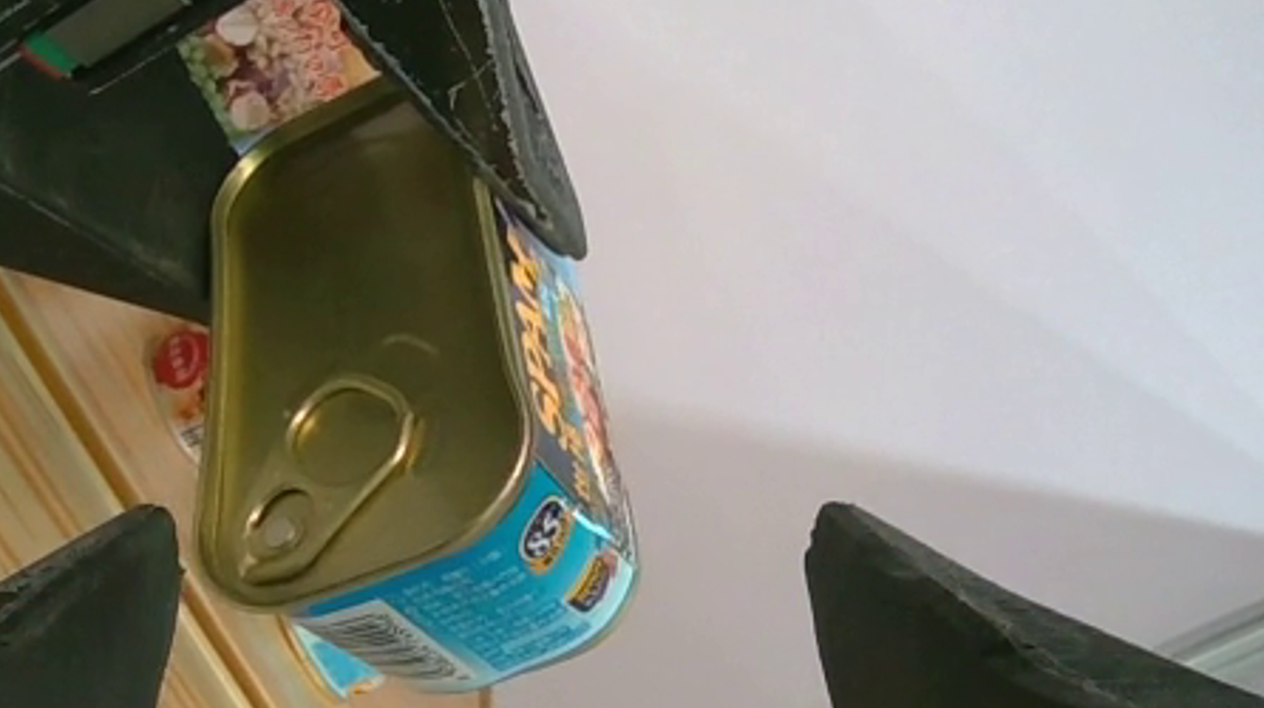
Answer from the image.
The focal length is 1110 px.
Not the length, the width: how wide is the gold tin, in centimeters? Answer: 6.3
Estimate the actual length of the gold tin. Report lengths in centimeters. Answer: 10.6
